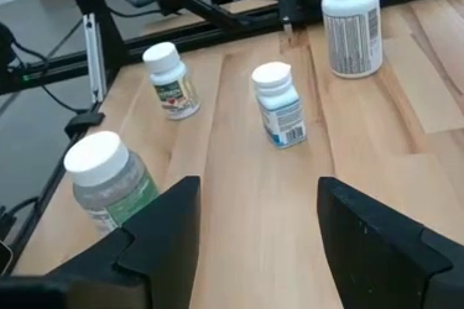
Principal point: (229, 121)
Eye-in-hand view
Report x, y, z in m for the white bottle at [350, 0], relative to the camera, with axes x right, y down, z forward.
0.138, -0.136, 0.444

